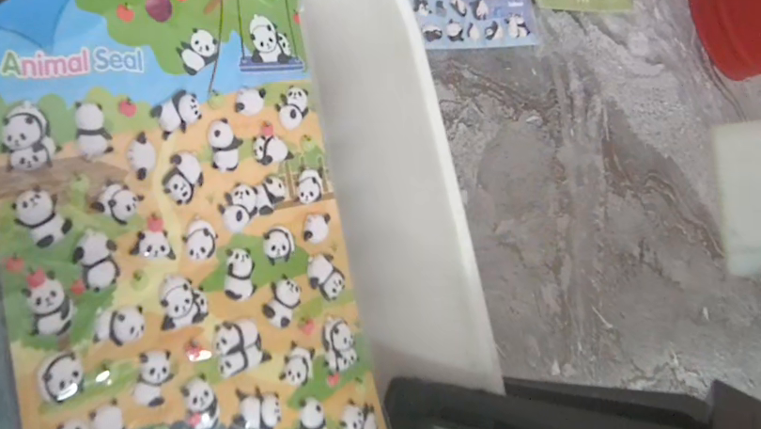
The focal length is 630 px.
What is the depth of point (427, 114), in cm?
17.7
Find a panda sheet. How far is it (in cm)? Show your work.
Position in the image: (188, 349)
Edge pixels: (8, 337), (352, 284)
Apparent size = sqrt((352 - 8)**2 + (337 - 284)**2) = 348 px
Real size ~ 8.8 cm
Distance from the camera = focal length * real size / apparent size = 630 * 8.8 / 348 = 15.9 cm
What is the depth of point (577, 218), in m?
0.308
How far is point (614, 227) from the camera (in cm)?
32.3
